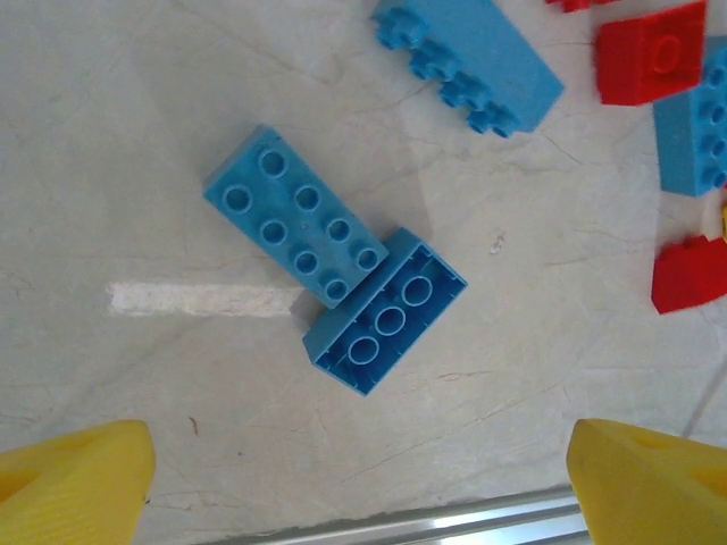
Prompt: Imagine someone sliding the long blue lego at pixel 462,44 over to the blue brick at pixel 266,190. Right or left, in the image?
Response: left

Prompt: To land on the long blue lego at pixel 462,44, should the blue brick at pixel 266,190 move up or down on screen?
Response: up

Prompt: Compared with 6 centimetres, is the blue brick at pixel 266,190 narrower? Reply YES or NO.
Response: YES

